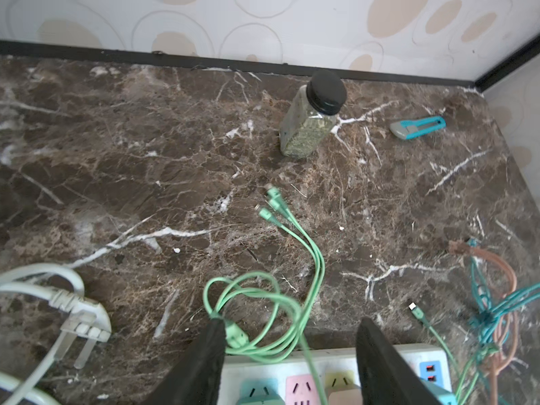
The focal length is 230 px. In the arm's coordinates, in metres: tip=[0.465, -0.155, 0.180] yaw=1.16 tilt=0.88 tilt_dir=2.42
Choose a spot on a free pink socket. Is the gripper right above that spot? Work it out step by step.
Free pink socket: pixel (300, 385)
Where the gripper would land: (233, 310)
Gap right in the picture: about 0.065 m
Gap up in the picture: about -0.062 m
Picture right, in the arm's axes = (cos(yaw), sin(yaw)) = (cos(1.16), sin(1.16)) = (0.399, 0.917)
Picture up, in the arm's axes = (-sin(yaw), cos(yaw)) = (-0.917, 0.399)
Move = gap right * picture right + gap up * picture up = 0.065 * (0.399, 0.917) + (-0.062) * (-0.917, 0.399) = (0.083, 0.035) m
Target = tip + move = (0.465, -0.155) + (0.083, 0.035) = (0.548, -0.120) m
Distance to move = sqrt(0.083^2 + 0.035^2) = 0.090 m
Lined up (within 0.02 m)? 0.090 >= 0.02, so no
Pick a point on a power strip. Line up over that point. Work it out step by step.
Power strip: pixel (244, 373)
Where the gripper would land: (233, 310)
Gap right in the picture: about 0.011 m
Gap up in the picture: about -0.048 m
Picture right, in the arm's axes = (cos(yaw), sin(yaw)) = (cos(1.16), sin(1.16)) = (0.399, 0.917)
Picture up, in the arm's axes = (-sin(yaw), cos(yaw)) = (-0.917, 0.399)
Move = gap right * picture right + gap up * picture up = 0.011 * (0.399, 0.917) + (-0.048) * (-0.917, 0.399) = (0.048, -0.009) m
Target = tip + move = (0.465, -0.155) + (0.048, -0.009) = (0.513, -0.164) m
Distance to move = sqrt(0.048^2 + (-0.009)^2) = 0.049 m
Lined up to begin with (within 0.02 m)? 0.049 >= 0.02, so no
